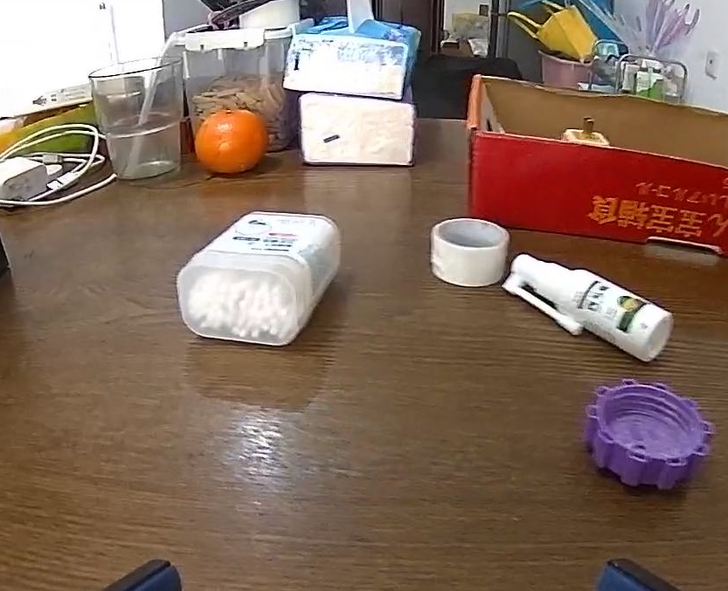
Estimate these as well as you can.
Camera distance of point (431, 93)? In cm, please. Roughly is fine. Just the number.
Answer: 181
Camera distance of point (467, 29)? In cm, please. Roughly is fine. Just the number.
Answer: 425
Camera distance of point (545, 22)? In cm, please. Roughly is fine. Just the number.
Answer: 266
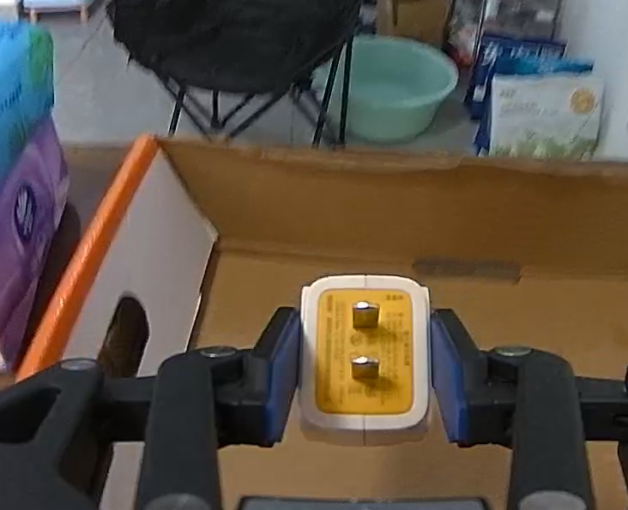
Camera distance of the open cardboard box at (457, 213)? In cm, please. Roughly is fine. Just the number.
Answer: 30
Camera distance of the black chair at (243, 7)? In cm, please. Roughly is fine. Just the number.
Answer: 142
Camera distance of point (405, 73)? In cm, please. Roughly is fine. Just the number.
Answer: 177
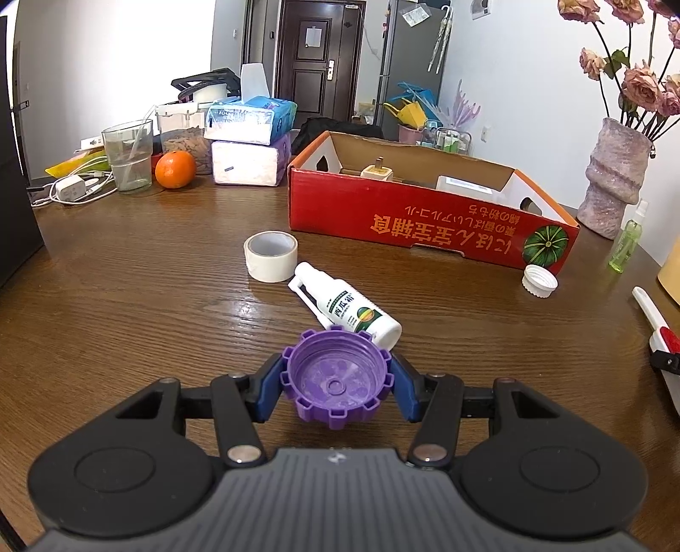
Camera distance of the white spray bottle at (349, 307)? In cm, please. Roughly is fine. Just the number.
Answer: 21
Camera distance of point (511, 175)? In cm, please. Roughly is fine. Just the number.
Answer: 46
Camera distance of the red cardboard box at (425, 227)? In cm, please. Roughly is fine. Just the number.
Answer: 31
